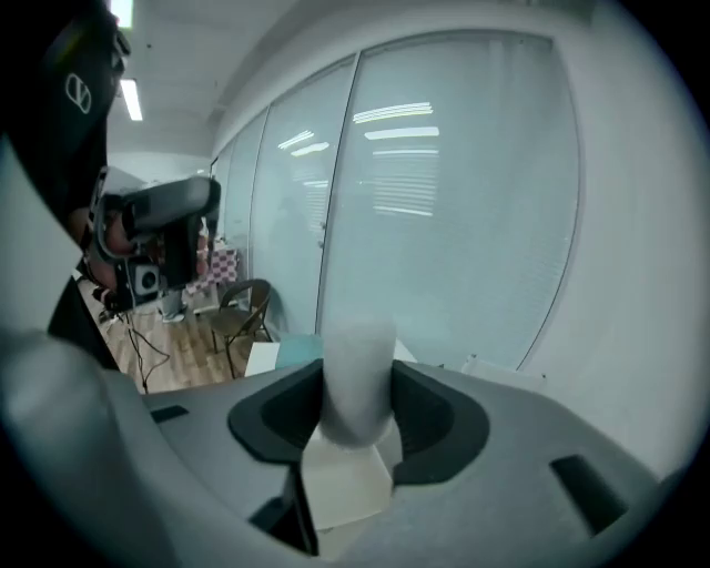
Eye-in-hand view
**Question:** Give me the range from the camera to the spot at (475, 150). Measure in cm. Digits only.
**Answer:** 44.9

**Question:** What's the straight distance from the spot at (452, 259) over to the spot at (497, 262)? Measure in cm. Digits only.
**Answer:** 16.8

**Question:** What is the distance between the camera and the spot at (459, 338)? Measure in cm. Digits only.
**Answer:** 59.6

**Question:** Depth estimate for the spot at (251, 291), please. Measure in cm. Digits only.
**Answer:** 142.1

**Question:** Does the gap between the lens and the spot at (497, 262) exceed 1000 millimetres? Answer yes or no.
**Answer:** no

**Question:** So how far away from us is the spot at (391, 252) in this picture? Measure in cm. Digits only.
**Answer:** 72.1

